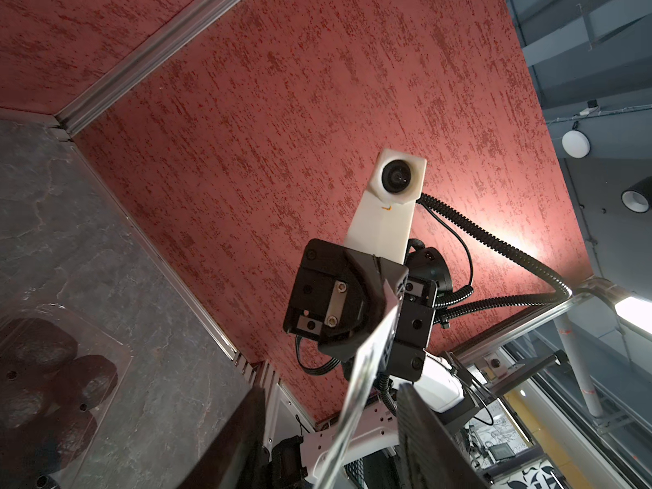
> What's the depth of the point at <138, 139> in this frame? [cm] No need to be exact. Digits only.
65
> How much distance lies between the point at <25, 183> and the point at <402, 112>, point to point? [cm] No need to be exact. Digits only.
72
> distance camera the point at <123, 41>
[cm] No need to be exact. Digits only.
54
